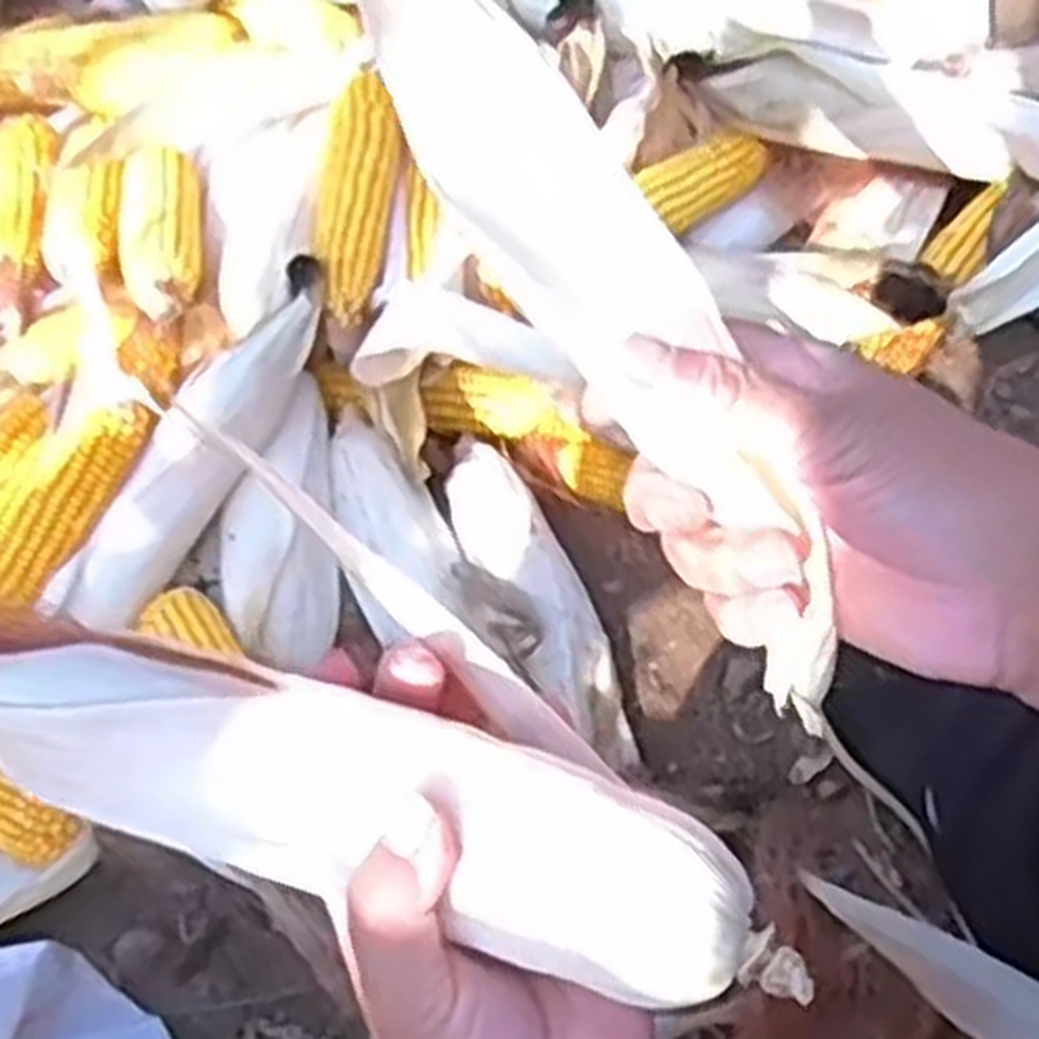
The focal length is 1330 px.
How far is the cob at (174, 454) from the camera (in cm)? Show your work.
Opposite edges: (311, 285), (74, 620)
True span ≈ 23.4 cm
Apparent span = √((311 - 74)² + (620 - 285)²) = 410 px
Depth = focal length × true span / apparent span = 1330 × 23.4 / 410 = 75.9 cm
